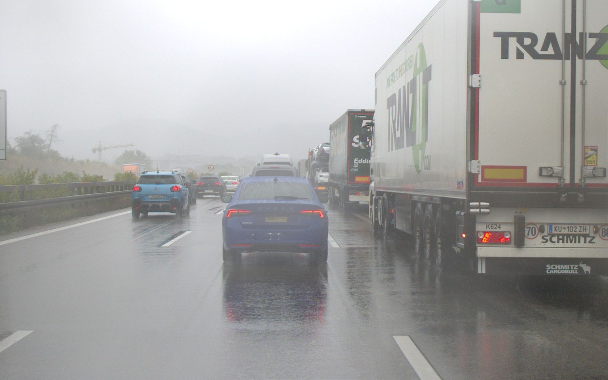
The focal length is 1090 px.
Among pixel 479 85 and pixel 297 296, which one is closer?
pixel 479 85

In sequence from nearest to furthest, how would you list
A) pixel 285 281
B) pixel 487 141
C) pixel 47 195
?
1. pixel 487 141
2. pixel 285 281
3. pixel 47 195

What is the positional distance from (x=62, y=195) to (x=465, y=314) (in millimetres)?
20215

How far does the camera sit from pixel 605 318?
2924cm

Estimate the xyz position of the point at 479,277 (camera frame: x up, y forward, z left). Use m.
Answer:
(-1.10, 13.13, -2.15)

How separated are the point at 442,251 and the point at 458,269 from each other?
289 mm

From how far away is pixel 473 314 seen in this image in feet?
43.2

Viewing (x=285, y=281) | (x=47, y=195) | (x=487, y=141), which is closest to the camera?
(x=487, y=141)

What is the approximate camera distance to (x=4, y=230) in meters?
26.7

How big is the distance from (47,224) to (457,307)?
20266 millimetres

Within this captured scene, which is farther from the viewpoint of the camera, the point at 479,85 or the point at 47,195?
the point at 47,195

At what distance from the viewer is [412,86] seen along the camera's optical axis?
520 inches

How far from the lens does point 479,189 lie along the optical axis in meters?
13.3

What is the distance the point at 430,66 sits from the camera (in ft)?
43.6

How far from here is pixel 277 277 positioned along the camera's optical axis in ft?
55.8

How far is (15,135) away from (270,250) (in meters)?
16.0

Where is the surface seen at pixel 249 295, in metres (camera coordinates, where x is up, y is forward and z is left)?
(-1.71, 17.03, 0.82)

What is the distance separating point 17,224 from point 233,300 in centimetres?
1559

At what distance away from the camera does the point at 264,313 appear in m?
16.9

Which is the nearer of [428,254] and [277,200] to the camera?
[428,254]

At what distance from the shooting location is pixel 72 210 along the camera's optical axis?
3544 cm

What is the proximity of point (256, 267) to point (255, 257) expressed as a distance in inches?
7.5

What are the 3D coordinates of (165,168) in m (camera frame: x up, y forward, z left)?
(0.57, 36.01, 4.54)
